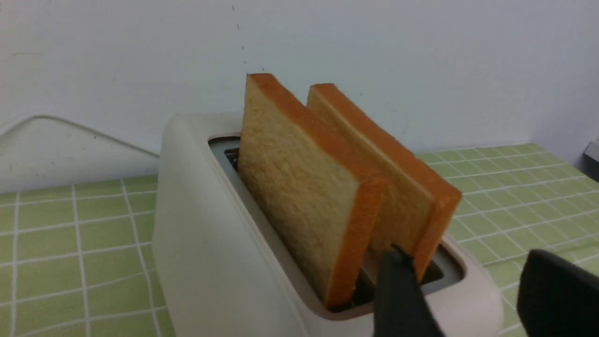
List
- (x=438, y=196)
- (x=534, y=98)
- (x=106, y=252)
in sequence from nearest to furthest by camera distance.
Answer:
(x=438, y=196) < (x=106, y=252) < (x=534, y=98)

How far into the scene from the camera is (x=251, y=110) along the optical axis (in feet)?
0.804

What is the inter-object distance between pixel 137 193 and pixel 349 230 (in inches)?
14.09

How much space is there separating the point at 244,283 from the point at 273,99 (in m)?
0.096

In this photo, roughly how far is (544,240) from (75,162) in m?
0.599

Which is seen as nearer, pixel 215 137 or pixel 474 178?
pixel 215 137

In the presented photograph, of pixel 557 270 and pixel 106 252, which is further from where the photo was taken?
pixel 106 252

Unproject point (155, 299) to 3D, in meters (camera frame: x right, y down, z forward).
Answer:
(-0.125, 0.108, 0.363)

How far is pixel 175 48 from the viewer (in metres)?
0.429

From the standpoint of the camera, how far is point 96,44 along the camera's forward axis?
0.394 metres

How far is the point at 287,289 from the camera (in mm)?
188

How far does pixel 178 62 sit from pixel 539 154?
2.397 ft

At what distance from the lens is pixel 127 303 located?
0.355 metres

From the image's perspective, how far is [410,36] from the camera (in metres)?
0.558

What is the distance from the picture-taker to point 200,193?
247mm

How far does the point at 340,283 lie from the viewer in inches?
7.62

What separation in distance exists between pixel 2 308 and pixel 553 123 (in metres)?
0.920

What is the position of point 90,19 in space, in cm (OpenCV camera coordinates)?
(-18.9, -13.8, 38.0)

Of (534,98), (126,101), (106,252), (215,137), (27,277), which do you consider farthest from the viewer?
(534,98)

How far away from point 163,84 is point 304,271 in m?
0.313

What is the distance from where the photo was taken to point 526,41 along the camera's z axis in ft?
2.191

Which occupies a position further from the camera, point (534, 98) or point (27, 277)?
point (534, 98)

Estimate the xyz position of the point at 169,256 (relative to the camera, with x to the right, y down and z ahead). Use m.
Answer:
(-0.098, 0.061, 0.312)
